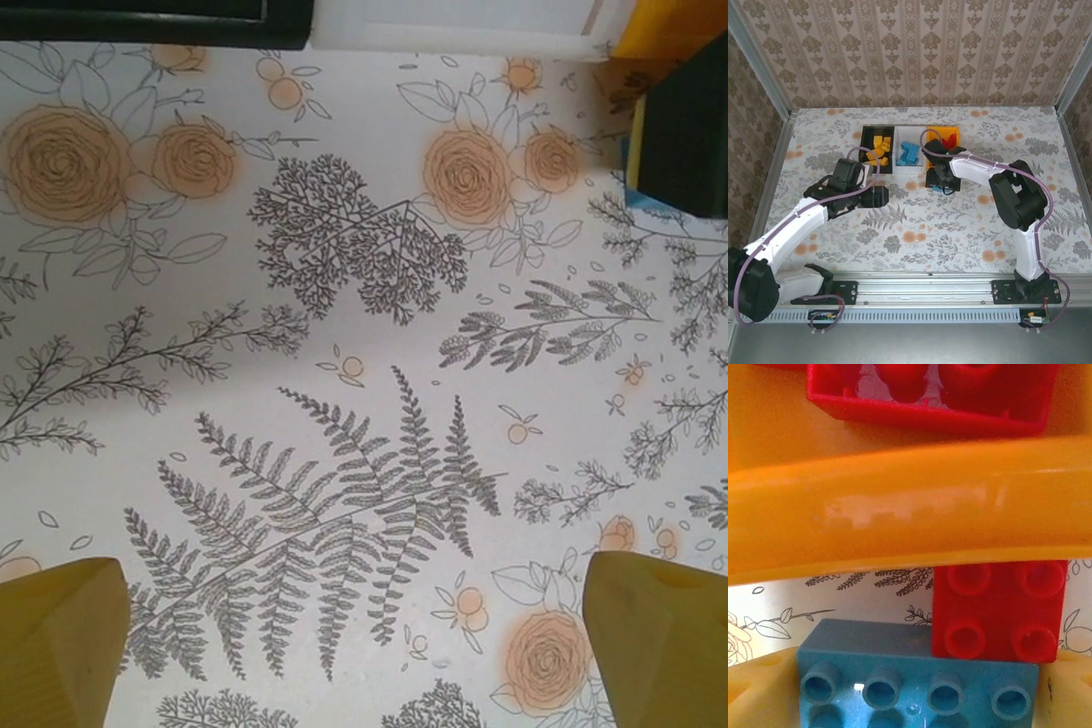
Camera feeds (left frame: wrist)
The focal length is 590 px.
What is the depth gap between the gripper fingertips and the white bin at x=462, y=23, along the approach direction only? The white bin at x=462, y=23: 15.9 centimeters.
Relative to the gripper, how far over to the left or right is the white bin at x=462, y=23? 3.7 centimeters to the right.
gripper cam: up or down to line up with the white bin at x=462, y=23? The answer is up.
